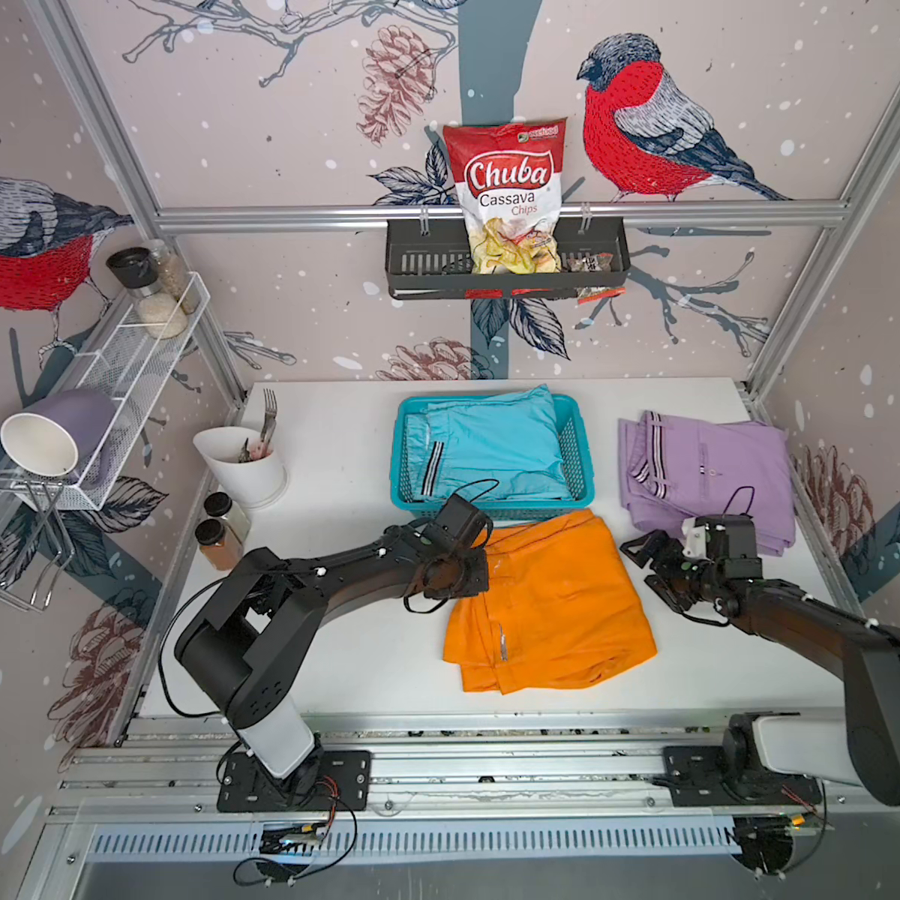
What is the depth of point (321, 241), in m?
1.022
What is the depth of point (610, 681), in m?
0.827
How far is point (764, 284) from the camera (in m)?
1.106
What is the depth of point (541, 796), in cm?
73.7
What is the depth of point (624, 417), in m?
1.159
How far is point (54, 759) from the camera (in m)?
0.753
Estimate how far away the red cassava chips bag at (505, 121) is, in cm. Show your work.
True size ~ 18.4 cm
Opposite edges: (443, 126), (567, 116)
Size in pixels = sqrt((567 - 443)**2 + (126 - 116)**2) = 124 px
Focal length ~ 550 px
Distance from the camera = focal length * true size / size in pixels = 550 * 18.4 / 124 = 81.6 cm
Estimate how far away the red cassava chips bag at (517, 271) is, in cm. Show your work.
True size ~ 14.2 cm
Opposite edges: (474, 275), (560, 267)
Size in pixels = sqrt((560 - 474)**2 + (275 - 267)**2) = 86 px
Distance from the camera = focal length * true size / size in pixels = 550 * 14.2 / 86 = 90.8 cm
